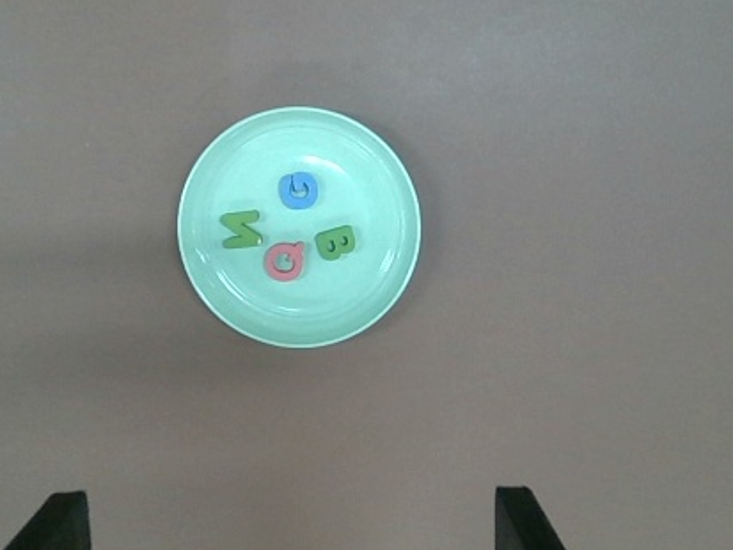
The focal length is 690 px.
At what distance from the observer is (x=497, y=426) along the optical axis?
62.7 cm

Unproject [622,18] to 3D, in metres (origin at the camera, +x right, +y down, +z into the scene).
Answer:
(0.207, -0.208, 0.557)

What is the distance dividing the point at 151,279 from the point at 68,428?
16.4 cm

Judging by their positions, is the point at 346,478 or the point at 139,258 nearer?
the point at 139,258

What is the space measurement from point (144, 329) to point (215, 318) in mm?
64

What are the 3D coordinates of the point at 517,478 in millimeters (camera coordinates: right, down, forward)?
(137, 185, 638)

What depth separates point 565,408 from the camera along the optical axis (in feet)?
2.049

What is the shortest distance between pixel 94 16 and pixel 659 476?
2.087 ft

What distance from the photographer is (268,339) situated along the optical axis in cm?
58.4

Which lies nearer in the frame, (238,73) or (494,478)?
(238,73)

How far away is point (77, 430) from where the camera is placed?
621 mm

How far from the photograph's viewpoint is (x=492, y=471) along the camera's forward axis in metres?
0.636

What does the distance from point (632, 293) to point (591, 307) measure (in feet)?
0.121

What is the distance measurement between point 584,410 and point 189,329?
1.180 feet

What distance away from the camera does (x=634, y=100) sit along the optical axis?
1.870ft

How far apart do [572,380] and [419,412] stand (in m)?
0.138

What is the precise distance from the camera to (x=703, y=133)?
57.7 centimetres

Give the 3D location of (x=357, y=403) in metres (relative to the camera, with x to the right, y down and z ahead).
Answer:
(-0.008, 0.115, 0.620)

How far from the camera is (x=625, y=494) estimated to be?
643 mm

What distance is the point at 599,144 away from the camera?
577 millimetres

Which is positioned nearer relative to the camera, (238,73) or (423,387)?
(238,73)
